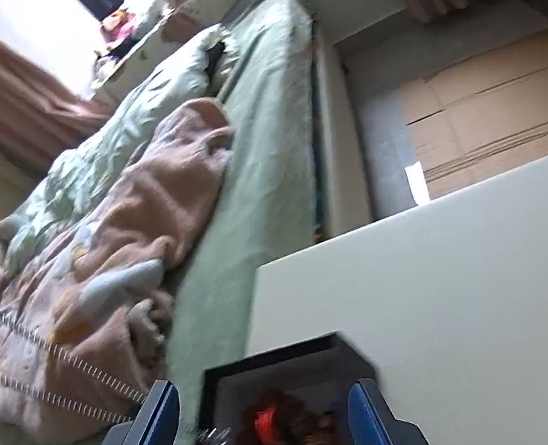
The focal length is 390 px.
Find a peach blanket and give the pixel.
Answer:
(105, 261)

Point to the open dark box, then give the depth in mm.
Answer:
[287,361], 223 mm

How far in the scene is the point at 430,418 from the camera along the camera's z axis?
19.2 cm

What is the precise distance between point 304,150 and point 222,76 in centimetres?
36.9

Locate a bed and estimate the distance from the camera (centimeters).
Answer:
(256, 160), 55.2 centimeters

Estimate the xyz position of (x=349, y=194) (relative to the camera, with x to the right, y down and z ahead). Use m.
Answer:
(0.151, -0.058, 0.768)

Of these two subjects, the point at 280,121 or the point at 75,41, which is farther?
the point at 75,41

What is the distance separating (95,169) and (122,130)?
0.147 metres

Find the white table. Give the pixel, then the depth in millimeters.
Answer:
(476, 267), 235 millimeters

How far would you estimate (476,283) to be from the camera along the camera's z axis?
0.228 meters

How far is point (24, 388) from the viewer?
1.503 ft

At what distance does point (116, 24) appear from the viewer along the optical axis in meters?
2.246

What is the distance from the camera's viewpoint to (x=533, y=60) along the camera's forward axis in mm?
936

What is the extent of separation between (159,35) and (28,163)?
1.194 metres

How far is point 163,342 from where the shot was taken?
1.270 ft

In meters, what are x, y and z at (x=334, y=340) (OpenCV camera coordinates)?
(0.033, 0.064, 0.203)

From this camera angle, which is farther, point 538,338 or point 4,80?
point 4,80

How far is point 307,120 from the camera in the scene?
74.0 cm

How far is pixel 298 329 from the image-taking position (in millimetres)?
301

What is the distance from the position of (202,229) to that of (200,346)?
0.601 ft

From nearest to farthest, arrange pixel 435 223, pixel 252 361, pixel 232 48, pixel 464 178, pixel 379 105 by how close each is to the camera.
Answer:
1. pixel 252 361
2. pixel 435 223
3. pixel 464 178
4. pixel 232 48
5. pixel 379 105
